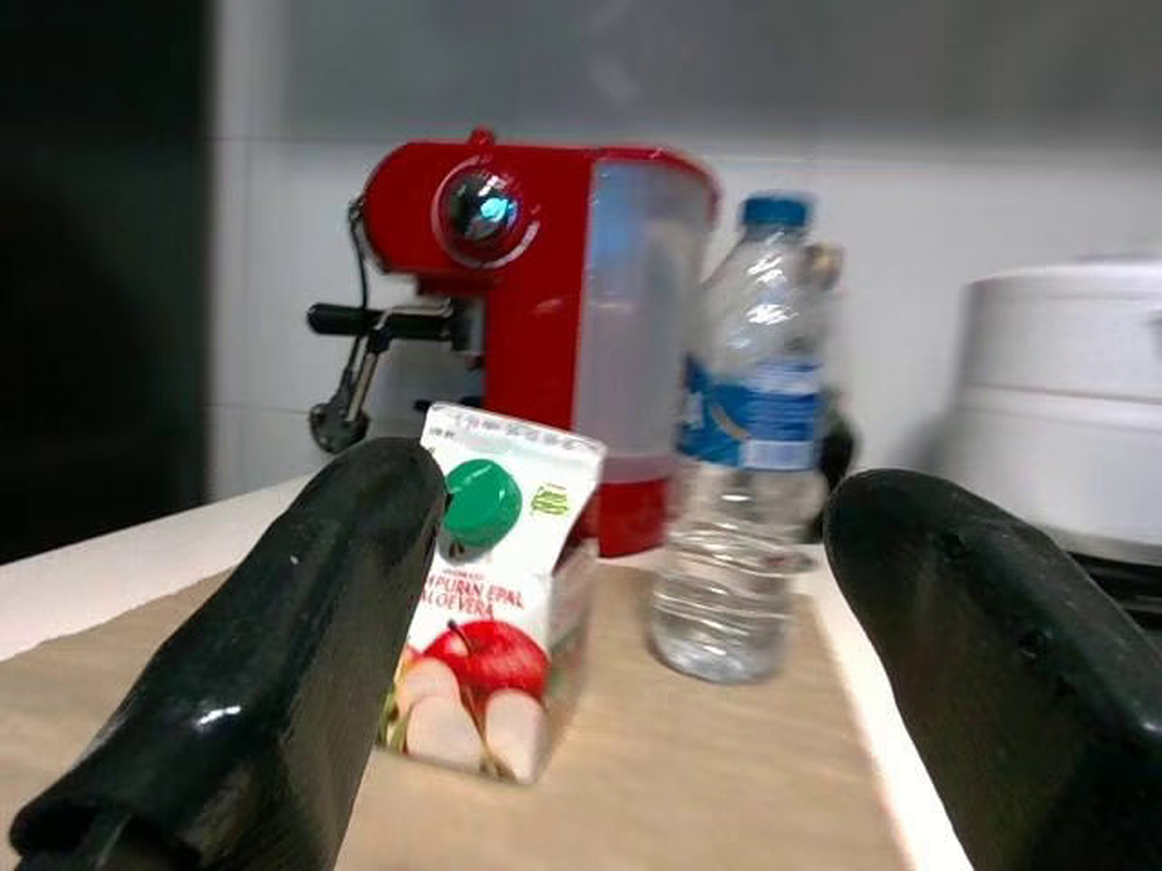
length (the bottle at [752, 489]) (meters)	0.207
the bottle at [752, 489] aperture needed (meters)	0.057
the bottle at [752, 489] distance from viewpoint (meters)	0.298
